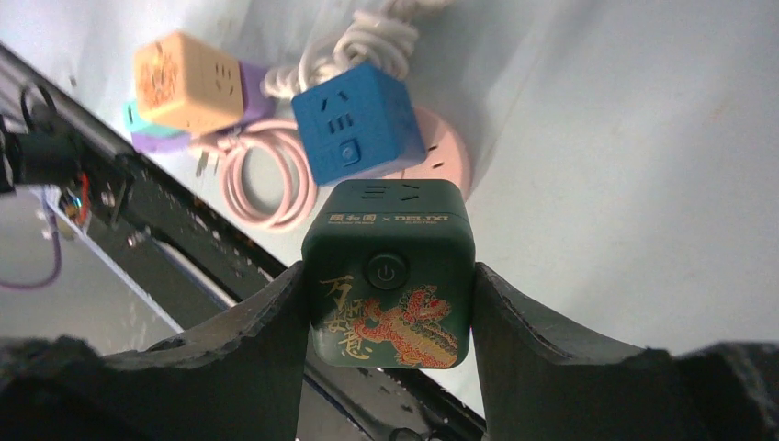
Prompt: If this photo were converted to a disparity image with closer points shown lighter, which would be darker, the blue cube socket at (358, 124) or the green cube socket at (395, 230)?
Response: the blue cube socket

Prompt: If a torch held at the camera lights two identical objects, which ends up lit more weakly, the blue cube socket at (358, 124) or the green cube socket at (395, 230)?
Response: the blue cube socket

